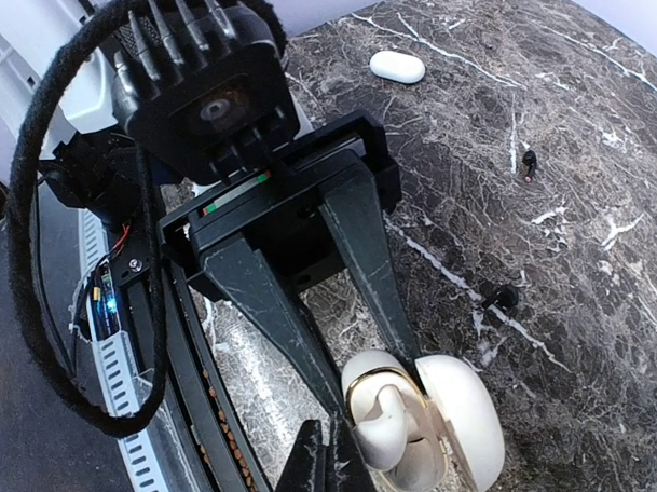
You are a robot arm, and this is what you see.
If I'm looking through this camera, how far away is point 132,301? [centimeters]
33.8 centimeters

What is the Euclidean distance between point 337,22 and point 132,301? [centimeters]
47.1 centimeters

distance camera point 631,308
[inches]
9.4 inches

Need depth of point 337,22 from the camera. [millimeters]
487 millimeters

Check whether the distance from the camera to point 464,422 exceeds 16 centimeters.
nope

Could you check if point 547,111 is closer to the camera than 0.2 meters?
nope

